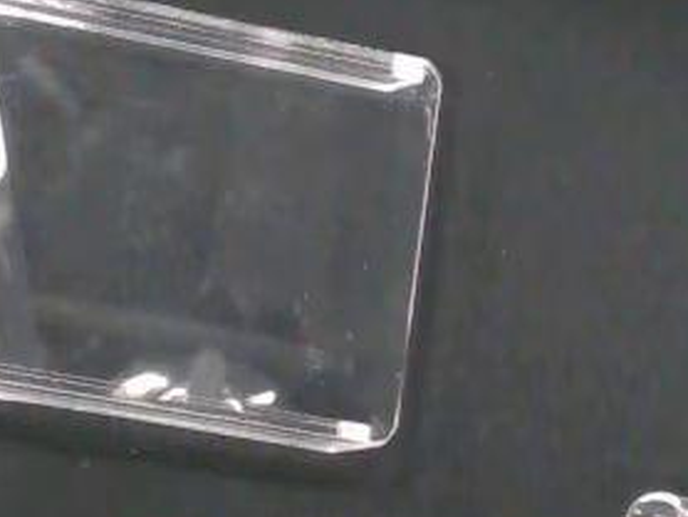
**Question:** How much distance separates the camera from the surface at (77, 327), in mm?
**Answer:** 325 millimetres

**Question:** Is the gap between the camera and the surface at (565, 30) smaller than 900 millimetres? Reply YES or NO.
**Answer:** YES

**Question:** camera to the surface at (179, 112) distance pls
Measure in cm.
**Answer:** 34.8 centimetres

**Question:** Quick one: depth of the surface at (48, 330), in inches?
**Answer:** 12.7 inches

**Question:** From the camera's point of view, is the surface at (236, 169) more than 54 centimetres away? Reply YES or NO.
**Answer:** NO

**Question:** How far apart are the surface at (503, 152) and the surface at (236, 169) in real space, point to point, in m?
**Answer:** 0.063 metres

